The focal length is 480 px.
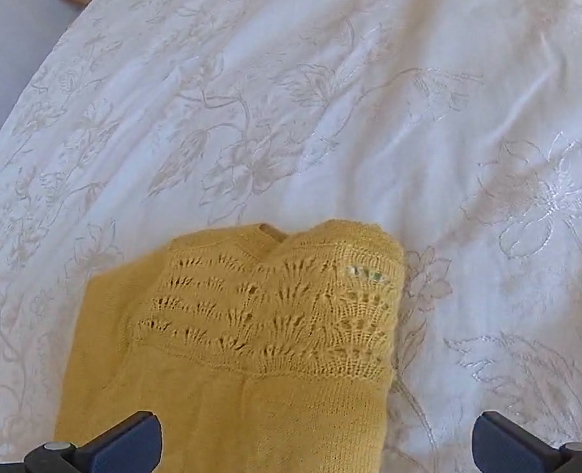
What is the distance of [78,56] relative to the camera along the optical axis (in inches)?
26.56

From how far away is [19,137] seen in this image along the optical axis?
633 mm

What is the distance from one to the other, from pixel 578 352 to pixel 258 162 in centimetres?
20.9

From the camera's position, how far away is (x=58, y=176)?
1.558 feet

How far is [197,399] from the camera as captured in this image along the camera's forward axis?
0.20m

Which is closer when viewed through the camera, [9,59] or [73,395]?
[73,395]

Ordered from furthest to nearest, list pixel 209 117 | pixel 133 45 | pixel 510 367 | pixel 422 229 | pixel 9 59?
1. pixel 9 59
2. pixel 133 45
3. pixel 209 117
4. pixel 422 229
5. pixel 510 367

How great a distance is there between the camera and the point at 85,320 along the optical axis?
28.4 centimetres

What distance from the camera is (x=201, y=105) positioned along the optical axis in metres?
0.37

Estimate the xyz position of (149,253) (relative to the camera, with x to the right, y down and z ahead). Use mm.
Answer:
(-89, 9, 295)

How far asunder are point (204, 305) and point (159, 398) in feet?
0.17

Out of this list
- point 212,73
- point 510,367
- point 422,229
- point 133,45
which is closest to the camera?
point 510,367

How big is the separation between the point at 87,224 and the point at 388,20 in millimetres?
281

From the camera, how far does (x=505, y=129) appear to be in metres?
0.21

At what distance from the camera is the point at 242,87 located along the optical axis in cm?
35.5

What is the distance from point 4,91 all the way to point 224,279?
1.50 meters

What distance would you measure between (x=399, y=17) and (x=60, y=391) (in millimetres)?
347

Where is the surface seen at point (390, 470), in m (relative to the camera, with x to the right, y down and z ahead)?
(0.037, 0.087, 0.162)

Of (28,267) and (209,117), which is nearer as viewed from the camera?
(209,117)

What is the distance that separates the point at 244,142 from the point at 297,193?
0.07m

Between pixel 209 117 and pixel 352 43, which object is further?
pixel 209 117

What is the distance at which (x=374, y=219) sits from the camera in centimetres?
22.8

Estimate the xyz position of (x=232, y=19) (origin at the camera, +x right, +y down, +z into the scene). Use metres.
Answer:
(-0.059, -0.217, 0.444)
